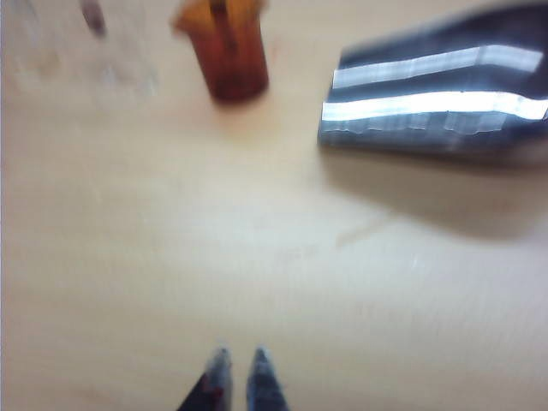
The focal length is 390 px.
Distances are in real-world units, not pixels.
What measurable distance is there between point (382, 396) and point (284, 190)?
0.13 meters

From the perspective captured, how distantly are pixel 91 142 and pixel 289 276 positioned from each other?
197 millimetres

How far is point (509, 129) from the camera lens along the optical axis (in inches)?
8.62

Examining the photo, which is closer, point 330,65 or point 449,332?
point 449,332

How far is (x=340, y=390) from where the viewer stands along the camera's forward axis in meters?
0.17

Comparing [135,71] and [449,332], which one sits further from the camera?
[135,71]

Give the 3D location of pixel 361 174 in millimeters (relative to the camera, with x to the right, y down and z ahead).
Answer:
(52, -19, 245)

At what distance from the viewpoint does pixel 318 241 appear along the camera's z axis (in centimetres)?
22.0

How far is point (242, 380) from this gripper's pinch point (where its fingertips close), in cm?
9.7

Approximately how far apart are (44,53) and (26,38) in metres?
0.06

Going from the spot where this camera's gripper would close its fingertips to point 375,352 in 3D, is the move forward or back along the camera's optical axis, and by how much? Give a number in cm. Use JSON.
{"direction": "forward", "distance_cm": 8.5}

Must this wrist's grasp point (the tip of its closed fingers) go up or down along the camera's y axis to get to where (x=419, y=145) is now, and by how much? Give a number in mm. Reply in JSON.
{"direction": "up", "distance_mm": 72}

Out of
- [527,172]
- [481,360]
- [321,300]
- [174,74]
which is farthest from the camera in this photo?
[174,74]

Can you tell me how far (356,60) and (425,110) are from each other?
62 mm

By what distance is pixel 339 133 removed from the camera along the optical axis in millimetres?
255

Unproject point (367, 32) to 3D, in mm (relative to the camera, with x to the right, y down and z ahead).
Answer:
(76, -147, 336)

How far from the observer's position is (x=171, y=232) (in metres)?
0.24

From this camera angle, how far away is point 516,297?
18.6 centimetres

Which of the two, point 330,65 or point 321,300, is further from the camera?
point 330,65

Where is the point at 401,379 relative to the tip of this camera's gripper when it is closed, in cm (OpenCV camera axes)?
(6.3, 4.0, 7.6)

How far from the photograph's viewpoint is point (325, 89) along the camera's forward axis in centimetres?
30.0

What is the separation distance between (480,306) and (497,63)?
15.4 centimetres

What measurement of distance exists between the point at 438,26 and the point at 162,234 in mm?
226

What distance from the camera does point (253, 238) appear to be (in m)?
0.23

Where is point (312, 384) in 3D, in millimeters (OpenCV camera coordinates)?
(15, 81, 176)

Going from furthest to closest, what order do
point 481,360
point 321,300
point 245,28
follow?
1. point 245,28
2. point 321,300
3. point 481,360

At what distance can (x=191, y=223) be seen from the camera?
0.24 meters
